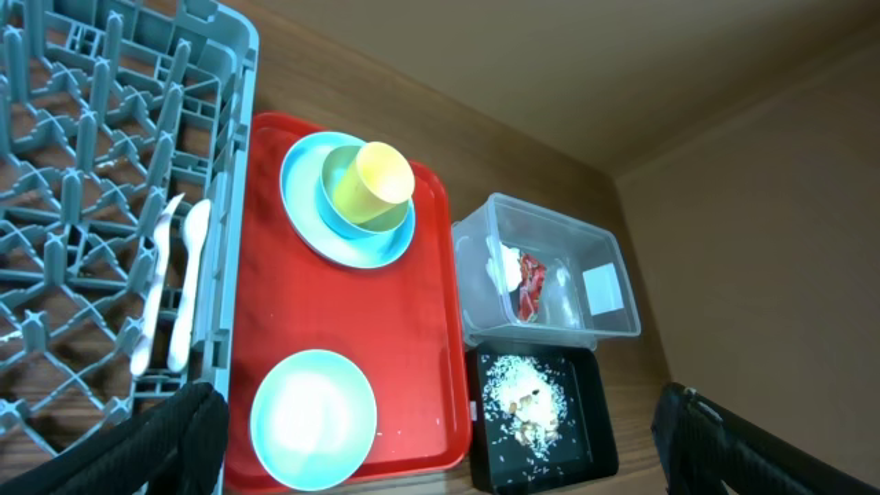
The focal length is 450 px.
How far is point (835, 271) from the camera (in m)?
0.73
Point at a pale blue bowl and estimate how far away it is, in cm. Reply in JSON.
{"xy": [312, 411], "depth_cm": 42.6}
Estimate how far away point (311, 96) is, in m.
0.59
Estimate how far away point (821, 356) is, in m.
0.72
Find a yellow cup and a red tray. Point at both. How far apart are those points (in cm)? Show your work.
Yellow cup: pixel (377, 183), depth: about 48.0 cm
Red tray: pixel (377, 315), depth: about 52.7 cm
Offset in the image plane: about 14.9 cm
Depth offset = 52.7 - 48.0 = 4.7 cm
Distance = sqrt(offset in the image plane^2 + depth offset^2) = sqrt(14.9^2 + 4.7^2) = 15.6 cm
